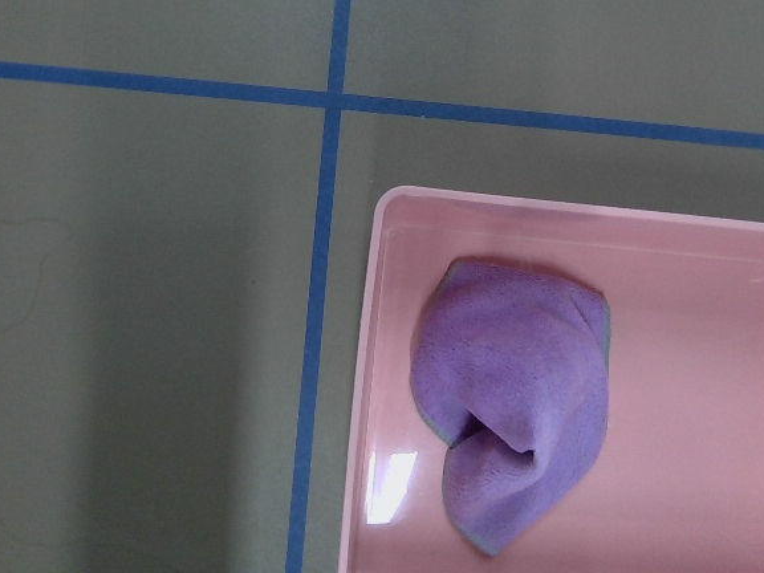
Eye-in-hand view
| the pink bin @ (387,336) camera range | 38.1 centimeters |
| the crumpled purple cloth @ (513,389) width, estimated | 11.4 centimeters |
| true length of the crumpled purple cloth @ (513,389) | 17.3 centimeters |
